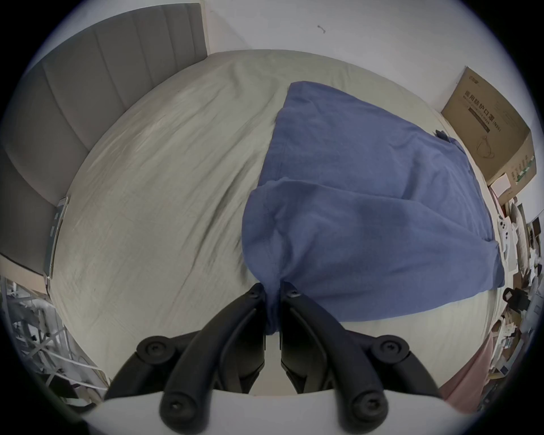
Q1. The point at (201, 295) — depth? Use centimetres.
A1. 10.9 cm.

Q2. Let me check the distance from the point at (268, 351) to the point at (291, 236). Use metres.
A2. 0.094 m.

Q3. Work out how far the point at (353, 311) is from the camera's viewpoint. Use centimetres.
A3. 11.3 cm.

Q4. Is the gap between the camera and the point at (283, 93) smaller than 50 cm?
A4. Yep.

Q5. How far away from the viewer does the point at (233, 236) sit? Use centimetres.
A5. 12.9 cm.

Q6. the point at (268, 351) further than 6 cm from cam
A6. Yep.

